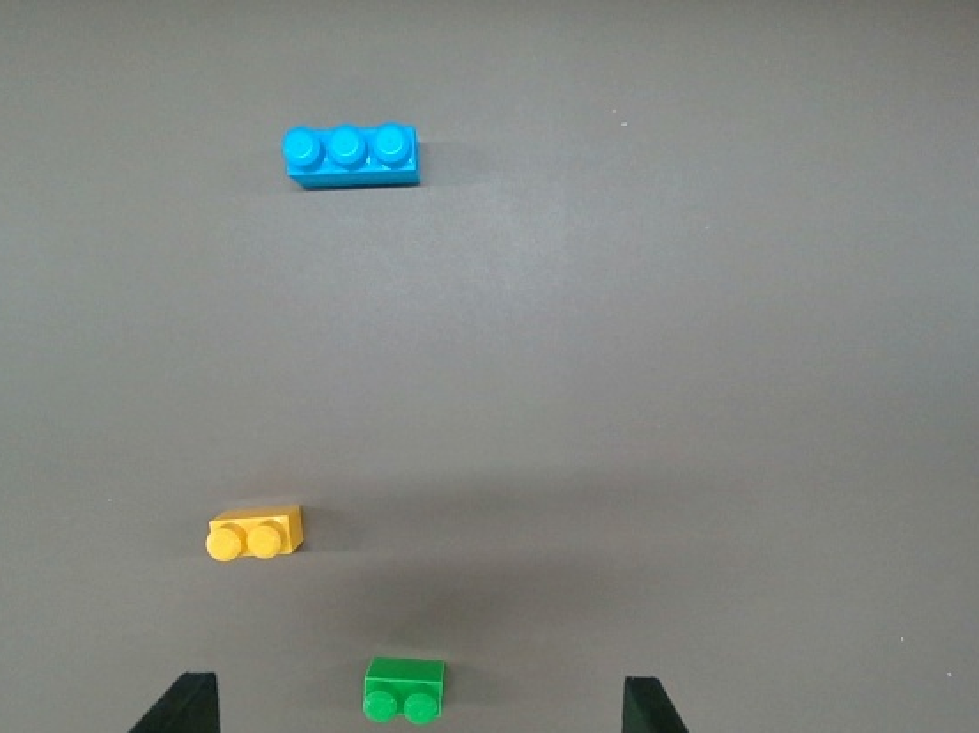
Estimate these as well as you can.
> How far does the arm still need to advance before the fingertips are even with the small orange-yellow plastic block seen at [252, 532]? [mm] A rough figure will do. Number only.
346
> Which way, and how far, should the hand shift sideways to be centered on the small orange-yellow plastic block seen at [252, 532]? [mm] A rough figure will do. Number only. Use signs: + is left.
+151
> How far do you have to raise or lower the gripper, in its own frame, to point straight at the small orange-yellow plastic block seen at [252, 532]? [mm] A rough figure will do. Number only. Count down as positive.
+43
